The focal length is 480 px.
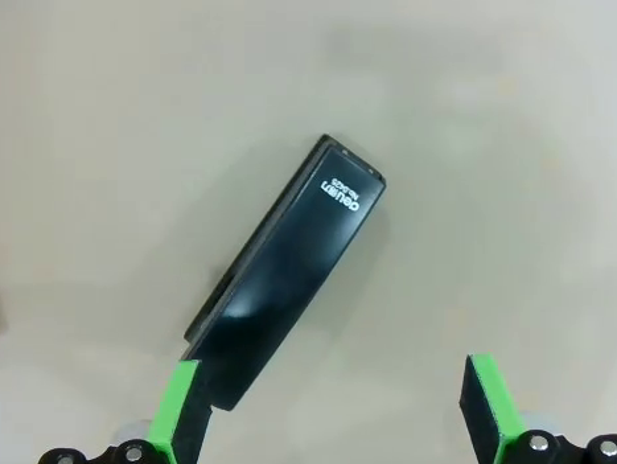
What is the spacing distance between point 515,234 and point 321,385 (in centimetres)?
12.5

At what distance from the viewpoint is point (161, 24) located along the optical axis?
0.194 metres

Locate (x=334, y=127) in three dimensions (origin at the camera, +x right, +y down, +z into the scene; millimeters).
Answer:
(11, -46, 208)

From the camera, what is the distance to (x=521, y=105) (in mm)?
206

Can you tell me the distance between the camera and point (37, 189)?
0.695 feet

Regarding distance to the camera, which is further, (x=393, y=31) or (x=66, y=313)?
(x=66, y=313)

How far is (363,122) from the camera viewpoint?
20.7cm

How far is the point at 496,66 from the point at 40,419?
0.320 metres

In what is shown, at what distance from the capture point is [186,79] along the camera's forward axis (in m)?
0.201

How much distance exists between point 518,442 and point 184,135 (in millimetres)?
178

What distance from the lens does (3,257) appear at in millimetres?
220

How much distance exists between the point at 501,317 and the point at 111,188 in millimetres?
204

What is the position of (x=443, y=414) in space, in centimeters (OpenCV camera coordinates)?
(7.4, 10.2, 24.7)

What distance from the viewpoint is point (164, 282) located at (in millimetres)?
224

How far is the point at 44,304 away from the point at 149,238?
75 mm

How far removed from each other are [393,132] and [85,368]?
0.202m

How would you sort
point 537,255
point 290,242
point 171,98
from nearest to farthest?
point 290,242, point 171,98, point 537,255

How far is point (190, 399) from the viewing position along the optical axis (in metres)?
0.121

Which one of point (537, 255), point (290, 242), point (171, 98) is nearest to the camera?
point (290, 242)

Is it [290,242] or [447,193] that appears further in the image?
[447,193]

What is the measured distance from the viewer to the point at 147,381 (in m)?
0.239

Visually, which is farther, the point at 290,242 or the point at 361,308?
the point at 361,308

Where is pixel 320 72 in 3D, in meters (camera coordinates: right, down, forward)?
(0.005, -0.070, 0.201)
